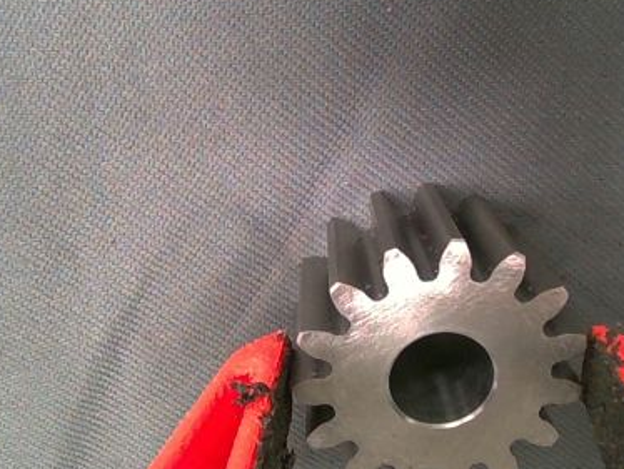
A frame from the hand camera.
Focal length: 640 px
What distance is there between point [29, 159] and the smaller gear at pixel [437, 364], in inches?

about 2.8 in

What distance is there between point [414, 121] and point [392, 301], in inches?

about 1.3 in

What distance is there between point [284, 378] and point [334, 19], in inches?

about 2.1 in

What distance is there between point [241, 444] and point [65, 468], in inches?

about 2.6 in

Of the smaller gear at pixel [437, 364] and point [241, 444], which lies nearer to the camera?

point [241, 444]

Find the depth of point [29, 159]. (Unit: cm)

about 10.4 cm

